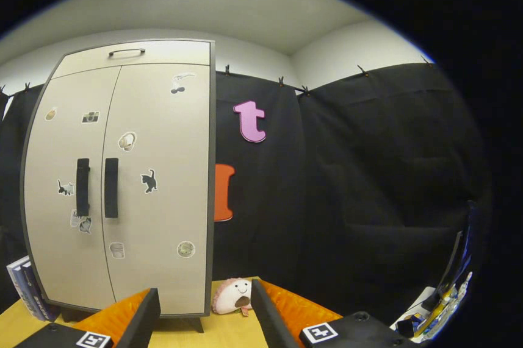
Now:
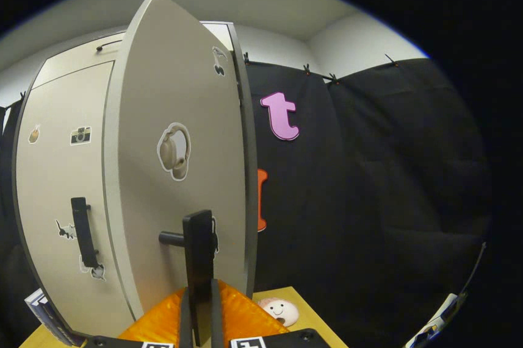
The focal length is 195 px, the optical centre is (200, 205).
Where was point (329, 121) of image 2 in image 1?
[294, 129]
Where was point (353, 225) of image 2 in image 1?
[312, 216]
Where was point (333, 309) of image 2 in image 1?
hidden
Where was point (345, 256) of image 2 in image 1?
[305, 245]
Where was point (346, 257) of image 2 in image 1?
[307, 245]
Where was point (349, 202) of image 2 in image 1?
[309, 197]
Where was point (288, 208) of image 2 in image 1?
[250, 197]
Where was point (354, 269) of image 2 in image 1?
[314, 256]
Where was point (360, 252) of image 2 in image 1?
[319, 240]
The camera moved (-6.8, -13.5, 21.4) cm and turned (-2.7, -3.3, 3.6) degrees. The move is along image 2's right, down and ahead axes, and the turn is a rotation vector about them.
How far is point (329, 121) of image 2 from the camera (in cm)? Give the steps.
In image 1: (294, 129)
Lens distortion: too large to triangulate
Depth by eye ~ 79.8 cm
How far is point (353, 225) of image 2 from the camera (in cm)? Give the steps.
In image 1: (312, 216)
Lens distortion: too large to triangulate
Depth by eye ~ 79.2 cm
